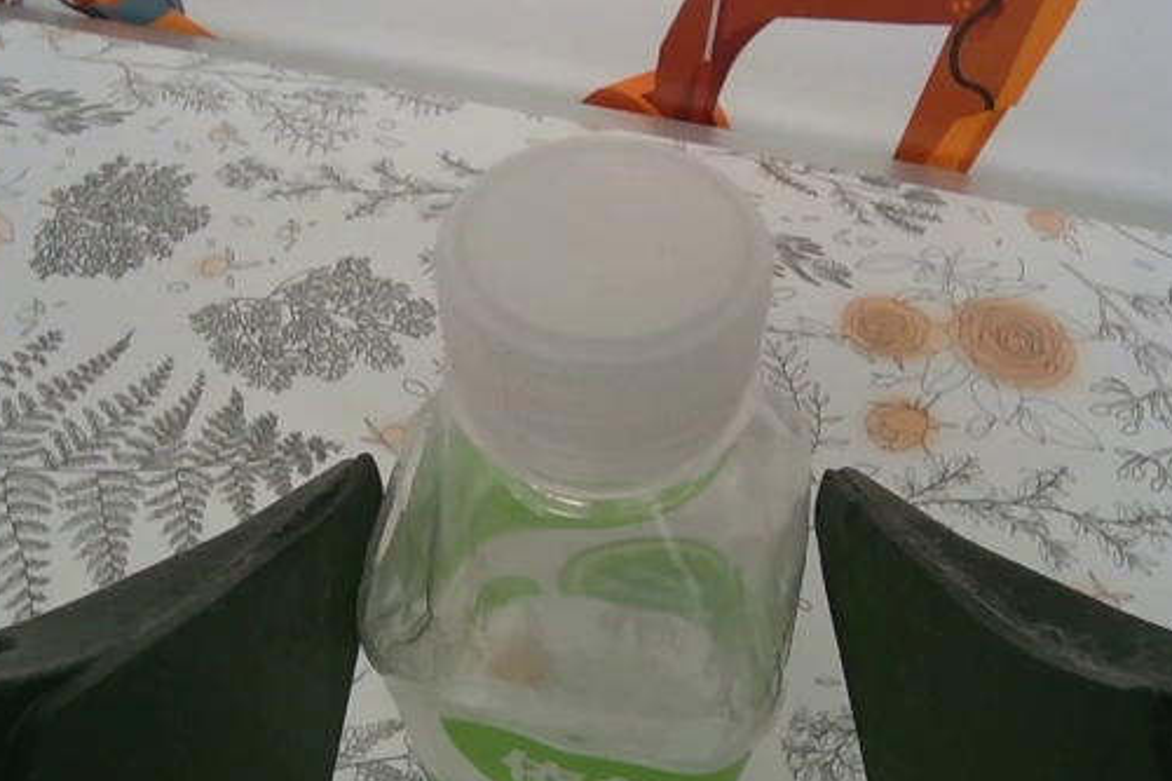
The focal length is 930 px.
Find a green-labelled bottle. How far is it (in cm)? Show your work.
Pixel: (584, 678)
Opposite edges: (391, 475), (805, 544)
Apparent size = √((805 - 391)² + (544 - 475)²) = 420 px
Real size ≈ 5.5 cm
Depth = focal length × real size / apparent size = 930 × 5.5 / 420 = 12.2 cm
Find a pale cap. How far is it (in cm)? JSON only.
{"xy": [598, 291], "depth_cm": 8.6}
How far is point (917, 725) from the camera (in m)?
0.104
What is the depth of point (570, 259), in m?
0.087
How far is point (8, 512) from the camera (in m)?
0.243
